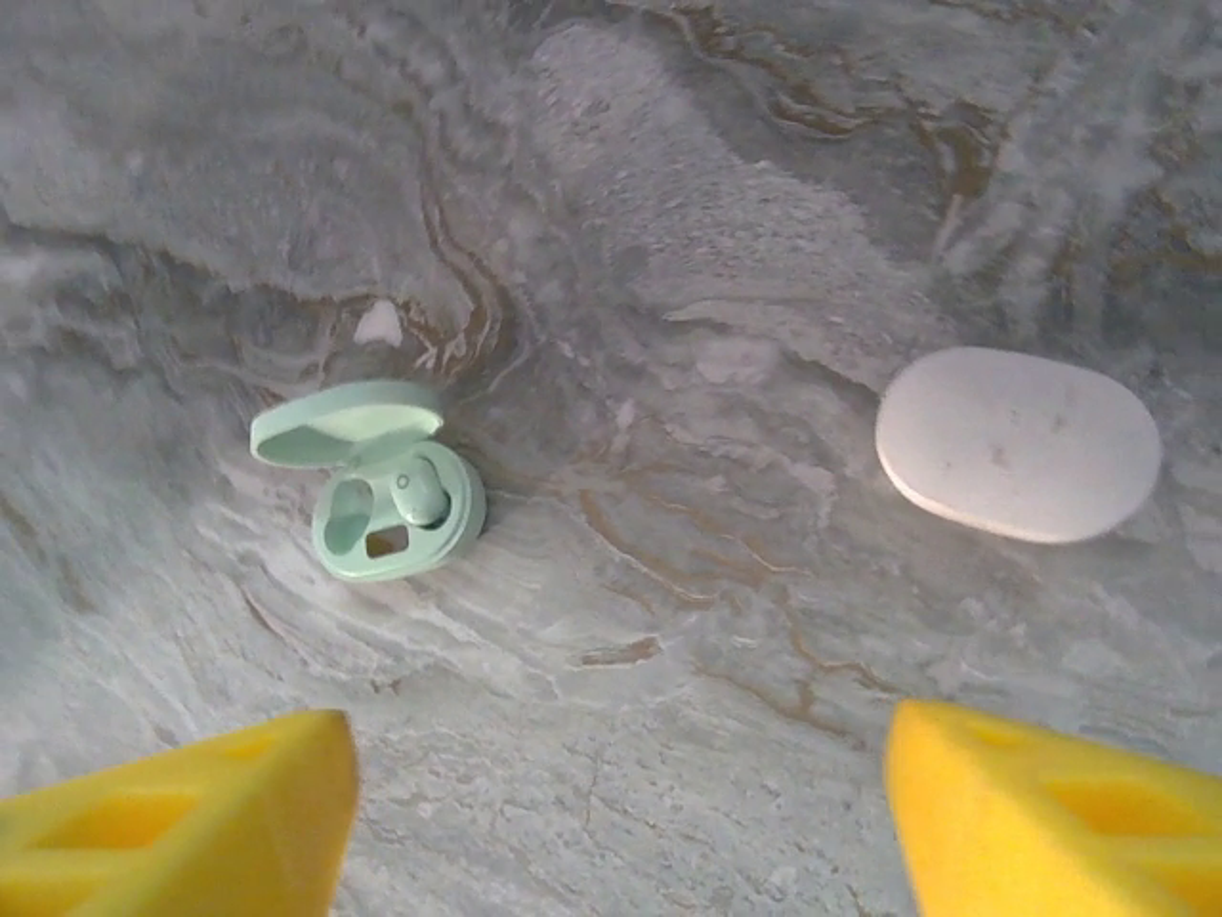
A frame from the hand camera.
Query: From this photo, how wide is the tiny mint-and-white earbud near (422, 501)?
Result: 0.015 metres
Query: Estimate depth: the tiny mint-and-white earbud near (422, 501).
Result: 0.224 metres
